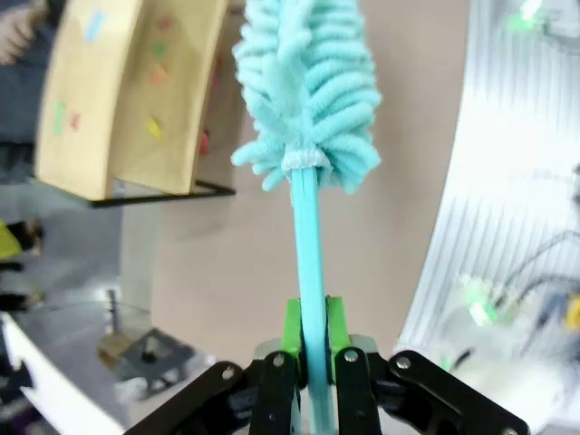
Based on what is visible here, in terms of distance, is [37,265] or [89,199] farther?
[37,265]

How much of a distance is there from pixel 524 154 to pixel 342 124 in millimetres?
693

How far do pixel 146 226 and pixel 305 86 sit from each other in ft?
6.800

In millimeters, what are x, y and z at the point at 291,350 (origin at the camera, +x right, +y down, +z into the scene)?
(-1, 46, 113)

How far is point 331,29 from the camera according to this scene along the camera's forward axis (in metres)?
0.111

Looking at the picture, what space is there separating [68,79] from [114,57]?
11.0cm

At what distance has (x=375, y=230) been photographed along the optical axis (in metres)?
0.589

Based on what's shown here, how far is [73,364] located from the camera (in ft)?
8.376

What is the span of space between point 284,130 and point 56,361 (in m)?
3.946

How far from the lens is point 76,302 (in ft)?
7.713

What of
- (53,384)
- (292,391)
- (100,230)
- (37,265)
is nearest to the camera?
(292,391)

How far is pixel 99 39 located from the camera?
1.086 ft

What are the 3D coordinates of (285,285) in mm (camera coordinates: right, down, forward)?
(-16, 126, 662)

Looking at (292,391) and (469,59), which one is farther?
(469,59)

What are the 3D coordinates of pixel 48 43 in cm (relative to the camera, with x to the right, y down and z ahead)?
(-48.6, -35.6, 44.9)

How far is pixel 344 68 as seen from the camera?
11.4cm

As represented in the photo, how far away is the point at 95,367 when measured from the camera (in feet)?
7.875

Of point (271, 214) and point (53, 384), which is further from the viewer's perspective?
point (53, 384)

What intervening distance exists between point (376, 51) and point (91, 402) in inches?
61.64

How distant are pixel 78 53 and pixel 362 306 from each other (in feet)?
2.131

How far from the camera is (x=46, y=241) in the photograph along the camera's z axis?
2.426 meters

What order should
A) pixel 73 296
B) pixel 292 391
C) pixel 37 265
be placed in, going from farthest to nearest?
pixel 37 265
pixel 73 296
pixel 292 391

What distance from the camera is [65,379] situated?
1121 millimetres
